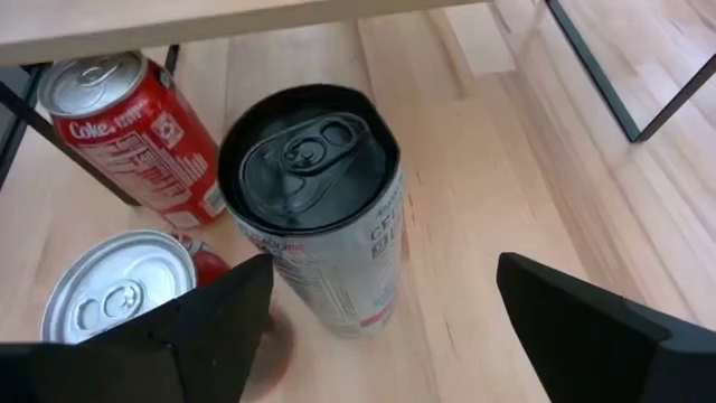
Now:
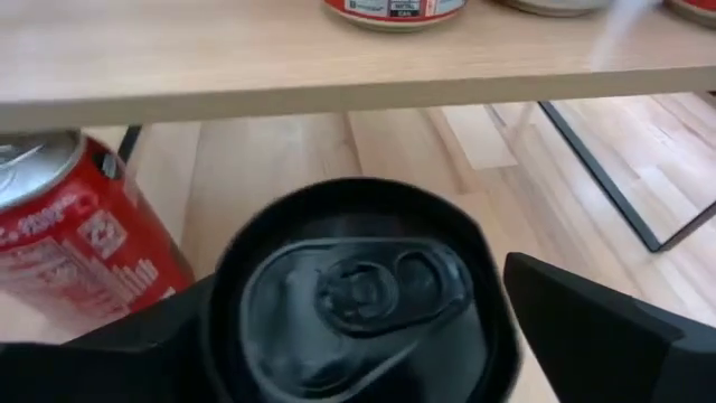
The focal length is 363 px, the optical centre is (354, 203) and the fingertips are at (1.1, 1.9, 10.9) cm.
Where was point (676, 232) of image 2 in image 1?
[656, 115]
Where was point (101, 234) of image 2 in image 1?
[166, 130]
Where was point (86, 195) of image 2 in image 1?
[153, 101]
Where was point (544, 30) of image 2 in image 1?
out of view
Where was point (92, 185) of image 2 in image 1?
[155, 93]
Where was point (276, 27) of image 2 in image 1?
out of view
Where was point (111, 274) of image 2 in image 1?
[176, 162]
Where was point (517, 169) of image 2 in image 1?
[516, 74]
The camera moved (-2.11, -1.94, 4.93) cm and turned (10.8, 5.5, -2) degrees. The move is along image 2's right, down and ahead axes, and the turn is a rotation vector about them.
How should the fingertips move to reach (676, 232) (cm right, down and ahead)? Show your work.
In image 1: (656, 115)
Lens distortion: small
Without the rotation = (656, 115) rotated by (-10.8, -5.5, 2) degrees = (597, 198)
Parallax in x = 597 − 676 = -79 px
Pixels from centre = 597 − 354 = 243 px
Depth = (focal length × move right − pixels from centre × move ahead) ÷ parallax = (363 × (-2.11) − 243 × 4.93) ÷ (-79) = (-765.93 − 1197.99) ÷ (-79) = -1963.92 ÷ (-79) = 24.9 cm
Right of the camera ≈ 22.4 cm
Down from the camera ≈ 2.0 cm
Offset = (right, down, depth) − fingertips = (22.4, 2.0, 24.9) − (1.1, 1.9, 10.9) = (21.3, 0.1, 14.0) cm
Is that point where the fingertips would close? no
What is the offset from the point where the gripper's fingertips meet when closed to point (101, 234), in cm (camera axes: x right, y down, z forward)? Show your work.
In image 1: (166, 130)
Lens distortion: small
Without the rotation = (166, 130) rotated by (-10.8, -5.5, 2) degrees = (126, 190)
Parallax in y = 190 − 234 = -44 px
Pixels from centre = 190 − 203 = -13 px
Depth = (focal length × move down − pixels from centre × move ahead) ÷ parallax = (363 × (-1.94) − (-13) × 4.93) ÷ (-44) = (-704.22 − (-64.09)) ÷ (-44) = -640.13 ÷ (-44) = 14.5 cm
Right of the camera = (x − centre x) × depth ÷ focal length = (101 − 354) × 14.5 ÷ 363 = -10.1 cm
Down from the camera = (y − centre y) × depth ÷ focal length = (234 − 203) × 14.5 ÷ 363 = 1.2 cm
Offset = (right, down, depth) − fingertips = (-10.1, 1.2, 14.5) − (1.1, 1.9, 10.9) = (-11.2, -0.7, 3.6) cm
Is that point where the fingertips would close? no
